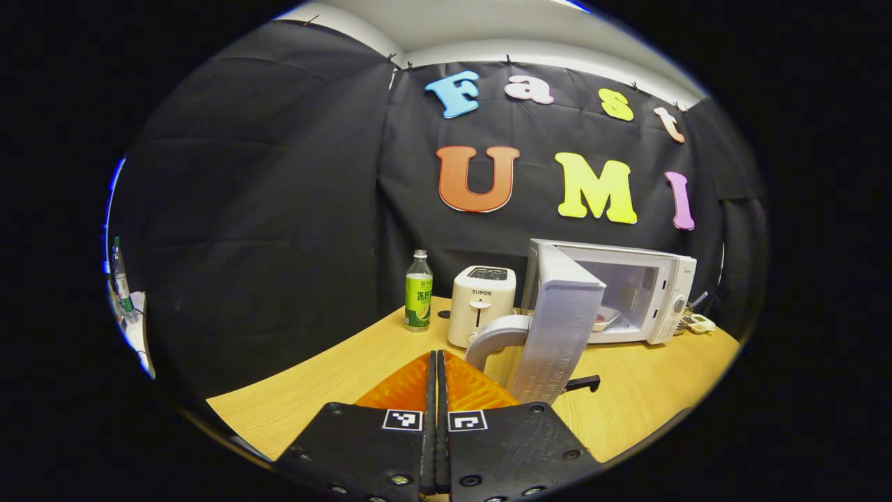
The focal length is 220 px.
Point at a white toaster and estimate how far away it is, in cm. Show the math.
Location: (484, 284)
Opposite edges: (451, 304), (512, 311)
Apparent size = √((512 - 451)² + (311 - 304)²) = 61 px
Real size ≈ 11.6 cm
Depth = focal length · real size / apparent size = 220 · 11.6 / 61 = 41.8 cm
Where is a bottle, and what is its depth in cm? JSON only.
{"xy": [419, 276], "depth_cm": 46.2}
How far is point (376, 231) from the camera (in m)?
0.819
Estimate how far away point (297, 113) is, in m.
0.471
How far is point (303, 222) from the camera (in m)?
0.590
